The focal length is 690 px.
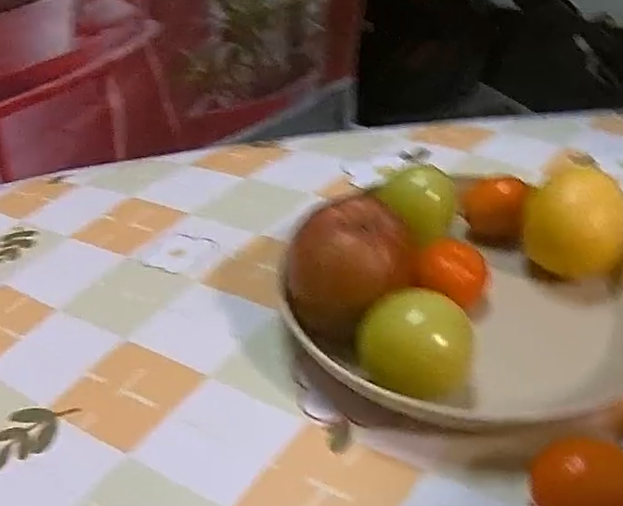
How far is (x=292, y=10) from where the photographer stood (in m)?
1.214

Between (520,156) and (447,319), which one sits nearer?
(447,319)

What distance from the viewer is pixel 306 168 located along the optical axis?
484mm

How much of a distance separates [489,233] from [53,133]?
713 mm

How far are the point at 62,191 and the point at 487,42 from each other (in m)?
1.079

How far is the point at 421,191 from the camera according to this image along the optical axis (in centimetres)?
36.0

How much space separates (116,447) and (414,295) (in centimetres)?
14.1

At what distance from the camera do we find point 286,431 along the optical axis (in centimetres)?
28.4

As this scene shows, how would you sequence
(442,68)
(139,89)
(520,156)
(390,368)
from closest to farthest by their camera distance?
(390,368) → (520,156) → (139,89) → (442,68)

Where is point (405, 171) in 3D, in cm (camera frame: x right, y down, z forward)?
(4.9, -4.4, 36.9)

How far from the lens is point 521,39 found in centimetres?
129.9

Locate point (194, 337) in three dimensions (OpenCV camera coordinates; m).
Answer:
(-0.058, 0.040, 0.338)

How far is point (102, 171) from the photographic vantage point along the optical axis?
0.510 metres

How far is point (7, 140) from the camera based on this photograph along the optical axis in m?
0.848

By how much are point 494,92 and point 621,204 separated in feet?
3.897

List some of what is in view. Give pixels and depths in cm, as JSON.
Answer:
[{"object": "beige plate", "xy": [578, 368], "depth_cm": 30.0}]

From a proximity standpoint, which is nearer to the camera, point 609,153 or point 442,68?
point 609,153

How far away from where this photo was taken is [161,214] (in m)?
0.443
